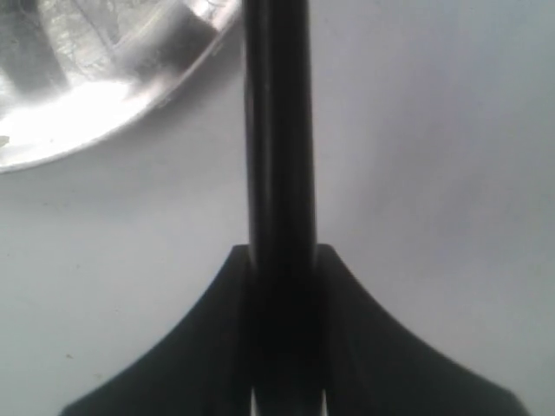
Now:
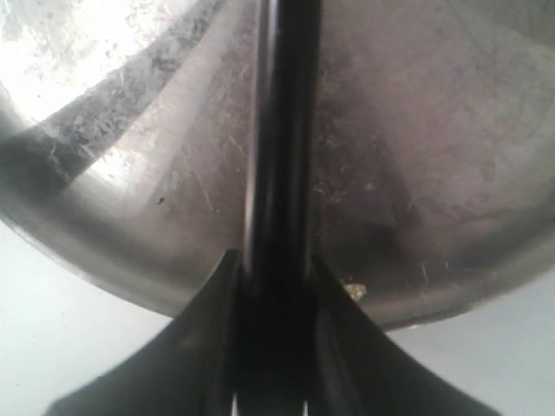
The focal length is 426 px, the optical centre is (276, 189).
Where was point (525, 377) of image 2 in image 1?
[151, 243]
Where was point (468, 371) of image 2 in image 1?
[106, 230]
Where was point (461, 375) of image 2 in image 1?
[100, 233]
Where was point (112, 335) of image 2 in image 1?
out of view
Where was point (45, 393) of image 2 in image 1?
out of view
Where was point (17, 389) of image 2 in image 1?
out of view
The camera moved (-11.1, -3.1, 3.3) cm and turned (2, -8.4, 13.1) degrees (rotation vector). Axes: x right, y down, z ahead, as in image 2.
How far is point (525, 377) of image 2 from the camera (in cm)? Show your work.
Match in image 1: (151, 243)
Lens distortion: small
Without the rotation = (151, 243) rotated by (-2, 8.4, -13.1) degrees = (232, 276)
Parallax in x = 232 - 525 = -293 px
Pixels from centre = 232 - 276 = -44 px
Depth = (focal length · move right - pixels from centre · move ahead) / parallax = (426 · (-11.1) - (-44) · 3.3) / (-293) = (-4728.6 - (-145.2)) / (-293) = -4583.4 / (-293) = 15.6 cm
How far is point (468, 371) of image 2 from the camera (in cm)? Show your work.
Match in image 1: (106, 230)
Lens distortion: small
Without the rotation = (106, 230) rotated by (-2, 8.4, -13.1) degrees = (188, 272)
Parallax in x = 188 - 468 = -280 px
Pixels from centre = 188 - 276 = -88 px
Depth = (focal length · move right - pixels from centre · move ahead) / parallax = (426 · (-11.1) - (-88) · 3.3) / (-280) = (-4728.6 - (-290.4)) / (-280) = -4438.2 / (-280) = 15.9 cm
